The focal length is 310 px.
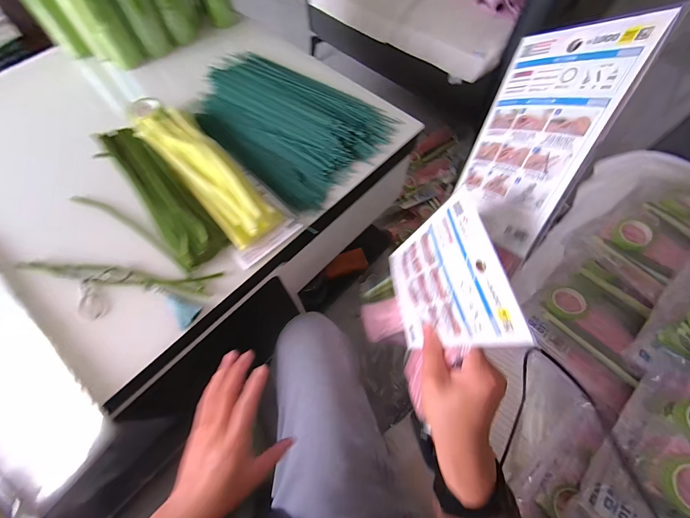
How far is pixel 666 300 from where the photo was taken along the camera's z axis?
1.632 feet

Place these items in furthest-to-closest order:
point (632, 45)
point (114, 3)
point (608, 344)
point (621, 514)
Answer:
point (114, 3) → point (608, 344) → point (621, 514) → point (632, 45)

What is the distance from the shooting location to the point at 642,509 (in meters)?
0.360

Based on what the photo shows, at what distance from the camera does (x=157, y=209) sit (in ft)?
1.492

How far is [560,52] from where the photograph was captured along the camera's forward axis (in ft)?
0.790

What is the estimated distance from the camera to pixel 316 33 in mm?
1397

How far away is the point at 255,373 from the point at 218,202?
27.5 cm

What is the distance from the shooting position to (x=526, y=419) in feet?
1.662

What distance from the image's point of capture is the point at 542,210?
22.6cm

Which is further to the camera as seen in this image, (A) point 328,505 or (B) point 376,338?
(B) point 376,338

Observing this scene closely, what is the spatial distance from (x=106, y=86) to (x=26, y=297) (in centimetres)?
57.6

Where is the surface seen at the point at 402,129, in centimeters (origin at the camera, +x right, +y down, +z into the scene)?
(10.7, -24.0, 56.9)

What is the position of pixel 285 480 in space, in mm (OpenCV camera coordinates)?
(-87, 325, 449)

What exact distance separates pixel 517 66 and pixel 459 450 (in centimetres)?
33.9

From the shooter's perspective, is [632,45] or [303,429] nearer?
[632,45]

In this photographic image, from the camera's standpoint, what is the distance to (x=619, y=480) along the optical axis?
37.9 centimetres

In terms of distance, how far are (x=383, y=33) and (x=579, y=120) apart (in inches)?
42.90

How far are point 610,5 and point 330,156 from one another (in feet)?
5.609

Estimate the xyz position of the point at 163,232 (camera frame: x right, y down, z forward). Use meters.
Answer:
(-0.267, -0.039, 0.449)

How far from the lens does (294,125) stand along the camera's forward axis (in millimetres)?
569

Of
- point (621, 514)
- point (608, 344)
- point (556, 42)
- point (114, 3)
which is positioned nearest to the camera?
point (556, 42)

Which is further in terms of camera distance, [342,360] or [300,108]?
[300,108]

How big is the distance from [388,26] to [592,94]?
109.8 centimetres
